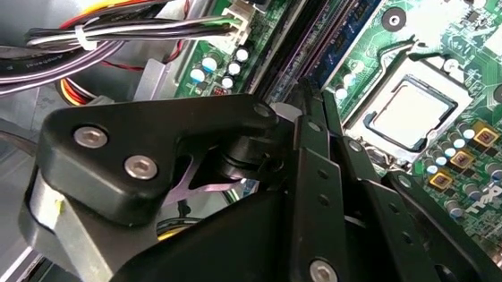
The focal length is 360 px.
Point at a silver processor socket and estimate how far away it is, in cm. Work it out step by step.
Position in the image: (421, 95)
Opposite edges: (378, 148), (450, 59)
Size in pixels = sqrt((450 - 378)^2 + (148 - 59)^2) = 114 px
Physical size: about 6.2 cm
Distance from the camera = focal length * physical size / size in pixels = 360 * 6.2 / 114 = 19.6 cm
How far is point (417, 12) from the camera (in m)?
0.171
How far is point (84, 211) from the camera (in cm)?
7.2
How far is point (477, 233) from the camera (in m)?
0.243
